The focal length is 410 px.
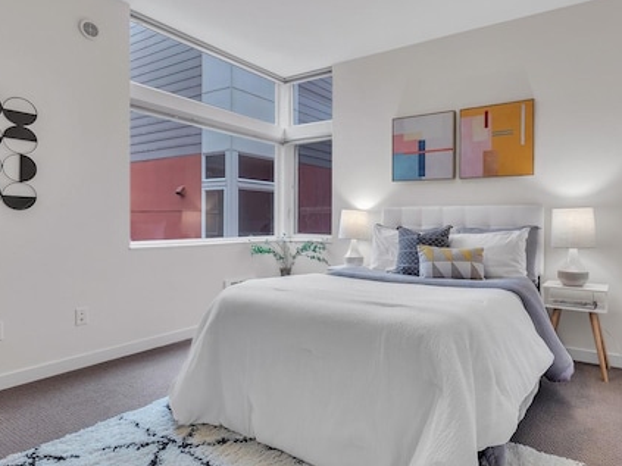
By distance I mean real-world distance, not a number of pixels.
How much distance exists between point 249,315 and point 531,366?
137 cm

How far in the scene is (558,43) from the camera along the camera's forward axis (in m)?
2.99

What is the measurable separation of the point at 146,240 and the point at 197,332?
1.82 meters

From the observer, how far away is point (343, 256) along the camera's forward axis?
4.42 meters

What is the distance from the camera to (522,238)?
270 centimetres

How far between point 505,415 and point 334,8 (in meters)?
3.07

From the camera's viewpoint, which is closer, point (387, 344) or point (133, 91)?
point (387, 344)

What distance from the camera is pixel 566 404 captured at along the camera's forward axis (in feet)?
7.15

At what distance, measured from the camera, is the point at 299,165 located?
503 centimetres

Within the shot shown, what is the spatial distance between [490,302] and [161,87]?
333 centimetres

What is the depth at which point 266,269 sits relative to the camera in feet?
15.2

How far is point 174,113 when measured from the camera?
391cm

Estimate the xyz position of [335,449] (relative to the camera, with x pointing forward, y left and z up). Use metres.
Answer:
(1.63, -0.11, -0.87)

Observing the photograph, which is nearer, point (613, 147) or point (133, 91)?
point (613, 147)

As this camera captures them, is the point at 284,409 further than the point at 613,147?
No

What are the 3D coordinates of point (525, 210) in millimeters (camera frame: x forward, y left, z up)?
(3031, -1694, 173)

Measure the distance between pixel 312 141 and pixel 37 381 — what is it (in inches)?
130

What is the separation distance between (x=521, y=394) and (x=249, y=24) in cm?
343

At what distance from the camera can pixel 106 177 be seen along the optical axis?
3362 mm

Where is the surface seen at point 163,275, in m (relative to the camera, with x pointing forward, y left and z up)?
(3.73, 1.23, -0.37)

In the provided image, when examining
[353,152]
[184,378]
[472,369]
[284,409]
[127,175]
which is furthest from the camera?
[353,152]

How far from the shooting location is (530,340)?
6.35 ft

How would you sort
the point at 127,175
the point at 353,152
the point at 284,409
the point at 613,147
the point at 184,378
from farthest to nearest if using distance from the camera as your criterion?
1. the point at 353,152
2. the point at 127,175
3. the point at 613,147
4. the point at 184,378
5. the point at 284,409
